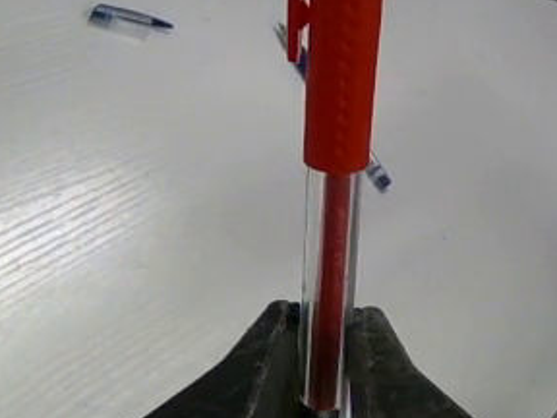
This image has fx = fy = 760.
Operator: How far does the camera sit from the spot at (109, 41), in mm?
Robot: Approximately 460 mm.
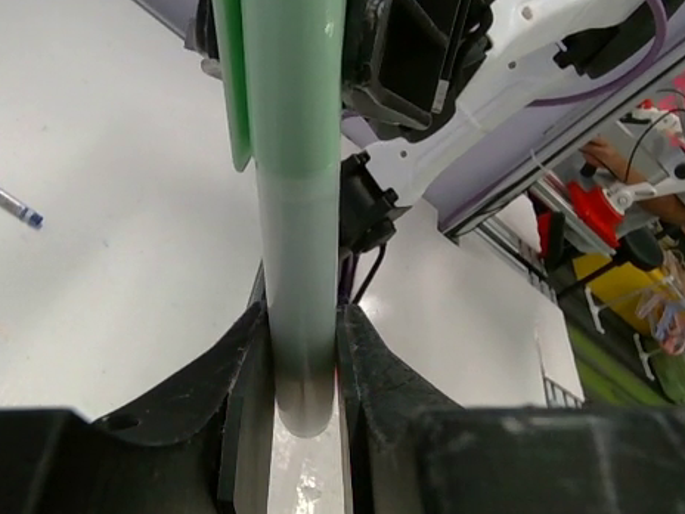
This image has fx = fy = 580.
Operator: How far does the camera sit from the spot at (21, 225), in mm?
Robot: Approximately 445 mm.
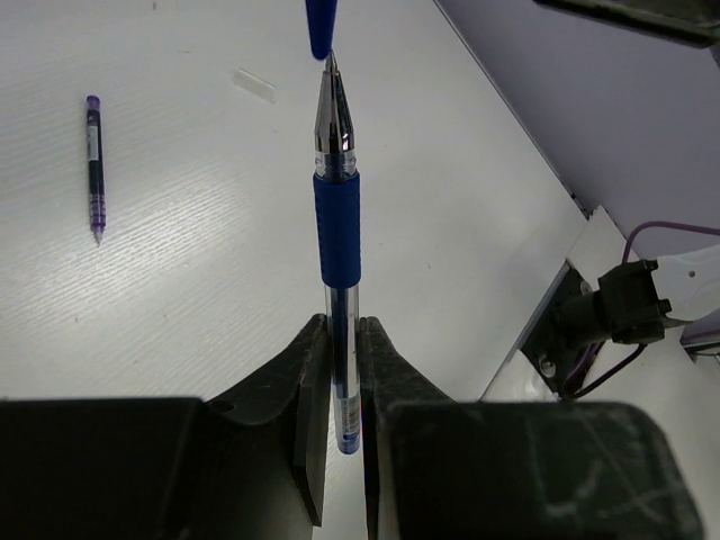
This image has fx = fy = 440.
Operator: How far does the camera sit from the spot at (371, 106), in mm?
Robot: Approximately 527 mm.
